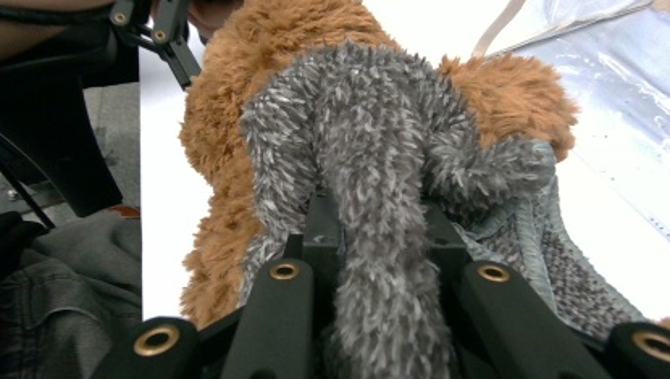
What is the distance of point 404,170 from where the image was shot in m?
0.082

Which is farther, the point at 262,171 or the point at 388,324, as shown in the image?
the point at 262,171

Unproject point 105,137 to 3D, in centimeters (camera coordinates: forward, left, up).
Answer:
(136.4, 89.8, 20.3)

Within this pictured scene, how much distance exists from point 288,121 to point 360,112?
21 millimetres

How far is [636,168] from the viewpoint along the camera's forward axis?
0.771ft

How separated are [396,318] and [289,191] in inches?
1.83

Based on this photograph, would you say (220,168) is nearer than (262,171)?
No

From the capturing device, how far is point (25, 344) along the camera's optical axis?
23.9 cm

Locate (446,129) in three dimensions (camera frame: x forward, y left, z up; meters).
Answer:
(0.105, -0.033, 0.018)

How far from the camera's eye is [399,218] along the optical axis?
75 mm

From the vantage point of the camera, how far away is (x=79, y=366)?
9.67 inches

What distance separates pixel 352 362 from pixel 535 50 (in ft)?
1.168

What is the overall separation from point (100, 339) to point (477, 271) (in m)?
0.293

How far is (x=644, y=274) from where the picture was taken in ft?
0.629

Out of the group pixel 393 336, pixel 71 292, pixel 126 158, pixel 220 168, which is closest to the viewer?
pixel 393 336

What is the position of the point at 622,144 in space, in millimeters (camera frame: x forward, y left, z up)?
(249, -205, 32)

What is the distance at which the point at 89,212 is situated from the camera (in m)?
0.497

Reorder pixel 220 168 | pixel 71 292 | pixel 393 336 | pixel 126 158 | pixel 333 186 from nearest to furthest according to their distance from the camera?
1. pixel 393 336
2. pixel 333 186
3. pixel 220 168
4. pixel 71 292
5. pixel 126 158

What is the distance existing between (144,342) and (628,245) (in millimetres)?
250

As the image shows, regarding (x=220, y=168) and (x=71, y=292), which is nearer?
(x=220, y=168)

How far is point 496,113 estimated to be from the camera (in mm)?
135

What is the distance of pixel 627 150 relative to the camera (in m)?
0.245

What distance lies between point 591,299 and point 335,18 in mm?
146
